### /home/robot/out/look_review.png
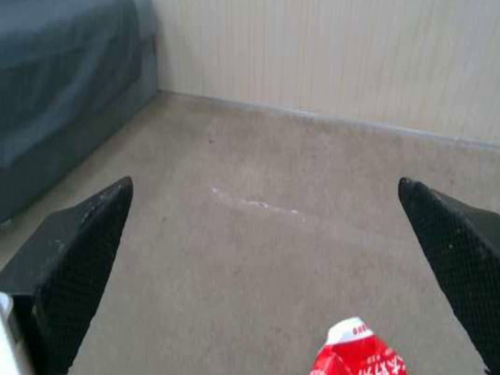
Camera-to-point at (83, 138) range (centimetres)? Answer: About 83.9 cm from the camera.
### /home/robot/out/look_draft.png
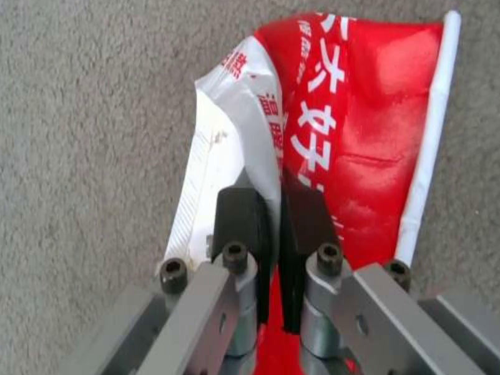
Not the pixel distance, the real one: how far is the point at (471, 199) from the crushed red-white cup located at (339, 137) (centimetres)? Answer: Around 5.7 cm, point to point.
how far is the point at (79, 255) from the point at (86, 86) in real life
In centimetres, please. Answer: About 7.4 cm.
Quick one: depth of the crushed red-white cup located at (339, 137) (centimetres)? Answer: It's 12.9 cm away.
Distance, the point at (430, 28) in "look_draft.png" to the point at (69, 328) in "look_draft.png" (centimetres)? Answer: Approximately 22.1 cm.
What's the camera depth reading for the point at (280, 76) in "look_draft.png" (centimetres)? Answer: Depth: 12.8 cm.
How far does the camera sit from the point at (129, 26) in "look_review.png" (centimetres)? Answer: It's about 89.4 cm away.
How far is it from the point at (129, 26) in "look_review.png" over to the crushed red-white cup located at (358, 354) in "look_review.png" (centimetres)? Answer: The distance is about 87.5 cm.
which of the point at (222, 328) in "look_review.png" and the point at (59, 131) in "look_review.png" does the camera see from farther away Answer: The point at (59, 131) in "look_review.png" is the farther one.
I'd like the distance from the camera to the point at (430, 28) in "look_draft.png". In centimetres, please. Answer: 12.1 cm.
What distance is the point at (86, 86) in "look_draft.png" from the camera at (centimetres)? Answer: Somewhere near 17.0 cm.
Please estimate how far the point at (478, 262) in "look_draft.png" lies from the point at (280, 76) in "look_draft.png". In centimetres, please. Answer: It's about 9.9 cm.
